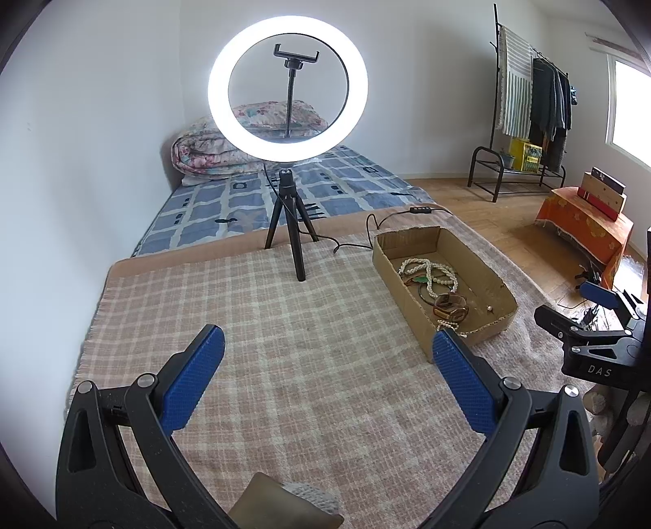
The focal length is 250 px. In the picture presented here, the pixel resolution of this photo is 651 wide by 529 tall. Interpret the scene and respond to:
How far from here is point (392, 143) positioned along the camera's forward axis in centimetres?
170.2

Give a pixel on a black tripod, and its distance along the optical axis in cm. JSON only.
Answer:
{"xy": [291, 227], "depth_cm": 45.8}

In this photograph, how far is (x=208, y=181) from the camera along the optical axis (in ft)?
3.407

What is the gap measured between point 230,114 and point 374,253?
355 millimetres

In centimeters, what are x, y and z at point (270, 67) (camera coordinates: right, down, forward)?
(-34.2, -116.1, 119.0)

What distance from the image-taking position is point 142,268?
0.487 metres

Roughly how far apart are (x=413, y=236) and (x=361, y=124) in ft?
4.544

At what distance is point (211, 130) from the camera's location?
897mm

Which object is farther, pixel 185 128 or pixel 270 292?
pixel 185 128

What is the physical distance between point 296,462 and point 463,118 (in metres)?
2.361

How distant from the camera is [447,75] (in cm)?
142.3

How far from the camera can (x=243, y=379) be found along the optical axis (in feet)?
0.980

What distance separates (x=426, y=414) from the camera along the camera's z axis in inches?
9.83

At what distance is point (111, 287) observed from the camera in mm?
427

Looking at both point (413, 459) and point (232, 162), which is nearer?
point (413, 459)

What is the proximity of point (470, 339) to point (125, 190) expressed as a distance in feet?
3.046

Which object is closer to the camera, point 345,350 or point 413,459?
point 413,459

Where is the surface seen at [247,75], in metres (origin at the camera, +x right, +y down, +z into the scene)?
(-0.483, -1.106, 1.178)
